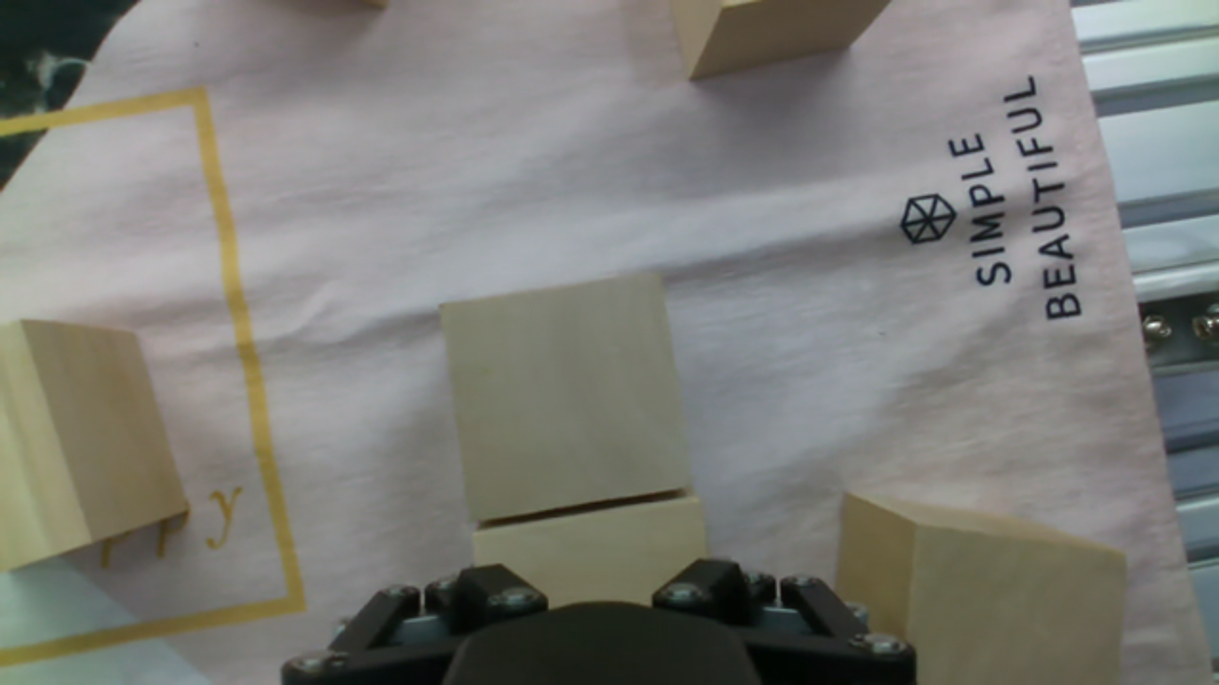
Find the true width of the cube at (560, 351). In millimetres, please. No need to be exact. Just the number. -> 58
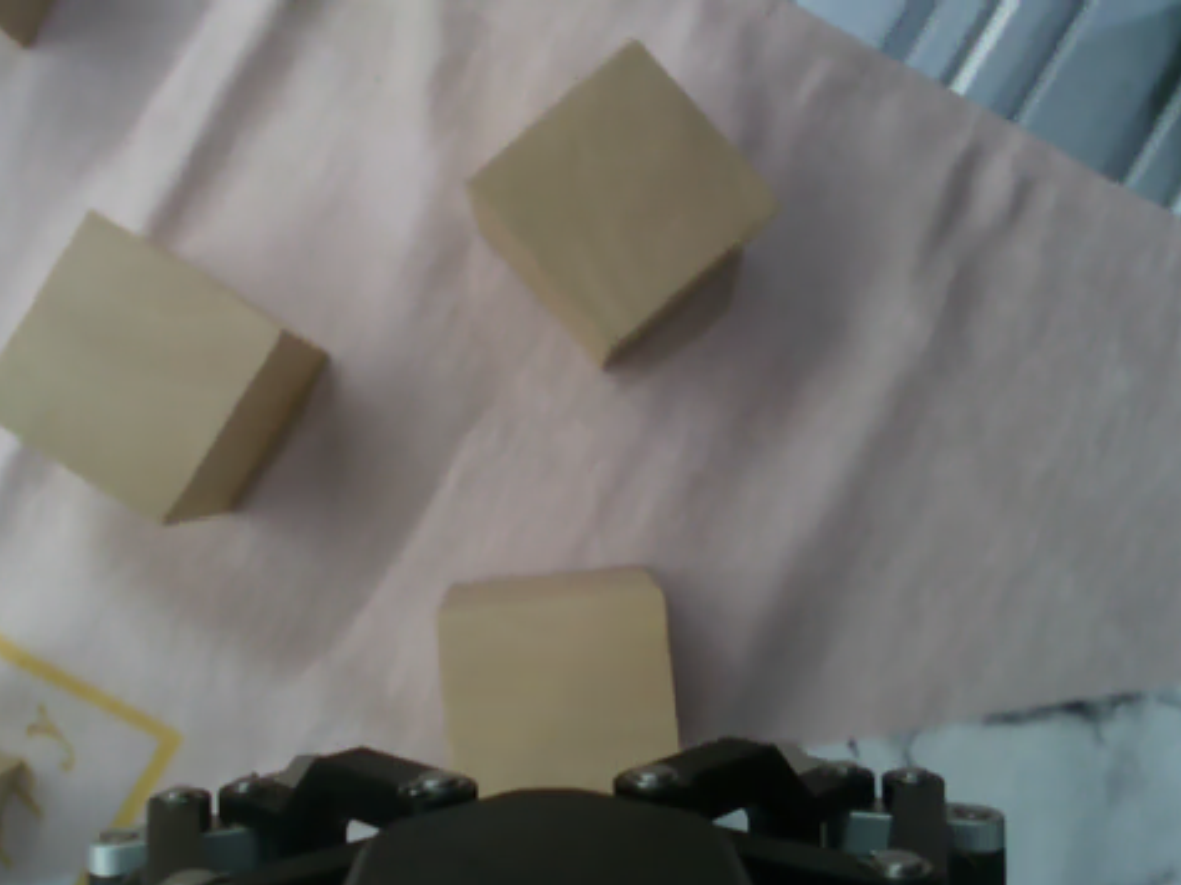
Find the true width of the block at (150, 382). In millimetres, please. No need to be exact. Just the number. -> 79
